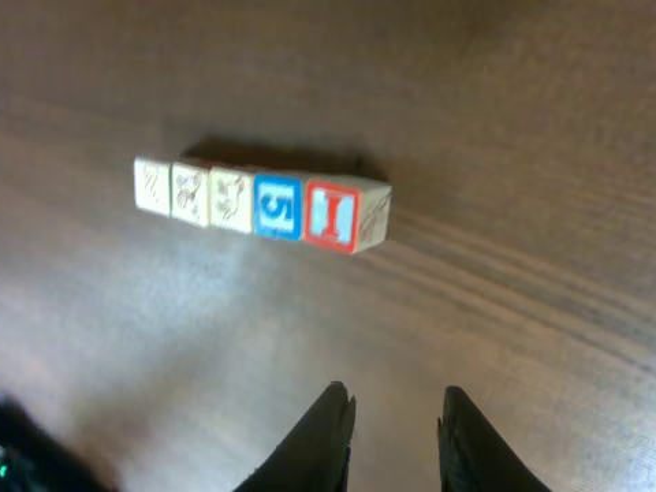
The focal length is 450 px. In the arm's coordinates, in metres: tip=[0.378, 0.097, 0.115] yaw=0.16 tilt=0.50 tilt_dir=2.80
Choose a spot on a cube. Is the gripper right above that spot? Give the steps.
Cube: pixel (346, 200)
Spot straight below the gripper: (508, 275)
Offset right in the image ≈ -0.067 m
Offset up in the image ≈ 0.033 m
Image right, in the arm's axes = (cos(yaw), sin(yaw)) = (cos(0.16), sin(0.16)) = (0.987, 0.159)
Image up, in the arm's axes = (-sin(yaw), cos(yaw)) = (-0.159, 0.987)
Move = offset right × image right + offset up × image up = -0.067 × (0.987, 0.159) + 0.033 × (-0.159, 0.987) = (-0.071, 0.022) m
Goal = tip + move = (0.378, 0.097) + (-0.071, 0.022) = (0.307, 0.119) m
Distance to move = √((-0.071)² + 0.022²) = 0.074 m
Lined up (within 0.02 m)? 0.074 ≥ 0.02, so no
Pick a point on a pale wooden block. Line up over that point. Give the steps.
Pale wooden block: pixel (152, 170)
Spot straight below the gripper: (508, 275)
Offset right in the image ≈ -0.198 m
Offset up in the image ≈ 0.044 m
Image right, in the arm's axes = (cos(yaw), sin(yaw)) = (cos(0.16), sin(0.16)) = (0.987, 0.159)
Image up, in the arm's axes = (-sin(yaw), cos(yaw)) = (-0.159, 0.987)
Move = offset right × image right + offset up × image up = -0.198 × (0.987, 0.159) + 0.044 × (-0.159, 0.987) = (-0.202, 0.012) m
Goal = tip + move = (0.378, 0.097) + (-0.202, 0.012) = (0.176, 0.109) m
Distance to move = √((-0.202)² + 0.012²) = 0.202 m
Lined up before moving (within 0.02 m)? 0.202 ≥ 0.02, so no
